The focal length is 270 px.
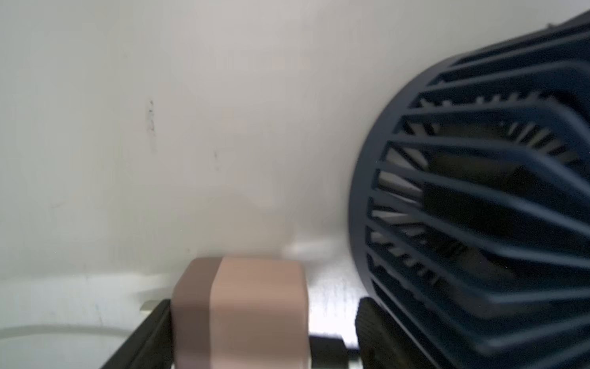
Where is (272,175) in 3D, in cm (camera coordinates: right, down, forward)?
(-1.0, -0.4, 10.8)

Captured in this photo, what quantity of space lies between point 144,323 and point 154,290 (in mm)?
28

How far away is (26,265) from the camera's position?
93mm

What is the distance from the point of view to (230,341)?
0.261ft

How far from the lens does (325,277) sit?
121 mm

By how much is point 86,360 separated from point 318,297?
0.321 feet

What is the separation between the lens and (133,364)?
0.218 feet

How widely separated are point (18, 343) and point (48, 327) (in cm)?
1.2

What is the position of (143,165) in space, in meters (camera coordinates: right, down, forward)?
(-0.058, -0.007, 0.096)

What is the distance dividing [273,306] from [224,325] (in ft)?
0.050

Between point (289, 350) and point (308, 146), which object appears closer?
point (289, 350)

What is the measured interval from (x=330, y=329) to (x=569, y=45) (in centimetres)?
11.8

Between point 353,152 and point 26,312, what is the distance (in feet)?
0.464

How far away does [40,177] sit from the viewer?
89 mm

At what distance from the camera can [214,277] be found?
85 mm

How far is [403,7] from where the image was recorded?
0.108 metres

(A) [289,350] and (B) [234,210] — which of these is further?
(B) [234,210]

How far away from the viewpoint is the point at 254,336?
0.081 meters

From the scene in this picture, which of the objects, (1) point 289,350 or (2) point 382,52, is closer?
(1) point 289,350

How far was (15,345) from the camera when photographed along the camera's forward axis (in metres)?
0.098

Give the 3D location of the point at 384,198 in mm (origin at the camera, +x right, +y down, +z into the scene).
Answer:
(30, 4, 95)
